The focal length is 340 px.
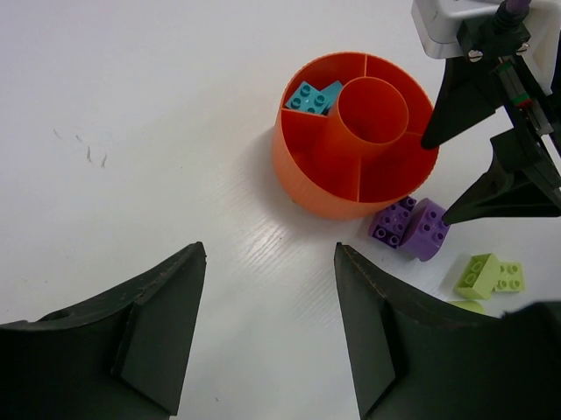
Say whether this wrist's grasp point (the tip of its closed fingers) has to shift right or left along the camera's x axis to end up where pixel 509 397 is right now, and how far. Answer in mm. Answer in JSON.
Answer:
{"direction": "right", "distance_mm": 35}

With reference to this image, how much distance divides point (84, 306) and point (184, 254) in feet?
0.170

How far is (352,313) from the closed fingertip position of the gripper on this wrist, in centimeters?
4.8

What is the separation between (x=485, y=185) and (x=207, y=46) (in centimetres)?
33.5

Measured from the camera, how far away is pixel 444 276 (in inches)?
14.94

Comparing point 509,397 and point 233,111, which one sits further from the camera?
point 233,111

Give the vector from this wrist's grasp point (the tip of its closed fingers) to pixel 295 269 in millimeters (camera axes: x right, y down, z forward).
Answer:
(19, 42, 206)

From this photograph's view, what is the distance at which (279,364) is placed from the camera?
13.01 inches

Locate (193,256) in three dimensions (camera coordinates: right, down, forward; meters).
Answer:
(-0.035, 0.018, 0.134)

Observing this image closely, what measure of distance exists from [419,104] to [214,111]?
0.704 feet

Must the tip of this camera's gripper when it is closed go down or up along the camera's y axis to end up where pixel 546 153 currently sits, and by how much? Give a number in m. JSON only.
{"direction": "up", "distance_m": 0.048}

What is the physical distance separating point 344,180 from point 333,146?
0.129ft

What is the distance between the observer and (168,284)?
0.346 ft

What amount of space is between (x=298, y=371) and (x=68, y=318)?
29.8 centimetres

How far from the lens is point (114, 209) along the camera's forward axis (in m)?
0.342

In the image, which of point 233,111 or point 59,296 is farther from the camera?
point 233,111

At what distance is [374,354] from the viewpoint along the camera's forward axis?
89mm

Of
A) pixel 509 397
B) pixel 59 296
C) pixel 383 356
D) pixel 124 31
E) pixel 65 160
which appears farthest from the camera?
pixel 124 31

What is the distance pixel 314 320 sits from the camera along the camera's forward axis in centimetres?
34.6

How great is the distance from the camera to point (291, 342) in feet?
1.106

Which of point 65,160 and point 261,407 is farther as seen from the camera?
point 65,160

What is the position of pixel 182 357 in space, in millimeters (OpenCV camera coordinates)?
(-35, 52, 120)

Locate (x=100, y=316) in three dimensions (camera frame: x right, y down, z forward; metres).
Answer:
(-0.040, 0.023, 0.074)

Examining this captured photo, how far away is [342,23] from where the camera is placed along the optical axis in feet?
1.440

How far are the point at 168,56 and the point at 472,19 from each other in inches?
13.36

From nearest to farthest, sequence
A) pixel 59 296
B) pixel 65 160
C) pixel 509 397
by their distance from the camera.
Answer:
1. pixel 509 397
2. pixel 59 296
3. pixel 65 160

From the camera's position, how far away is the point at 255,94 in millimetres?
396
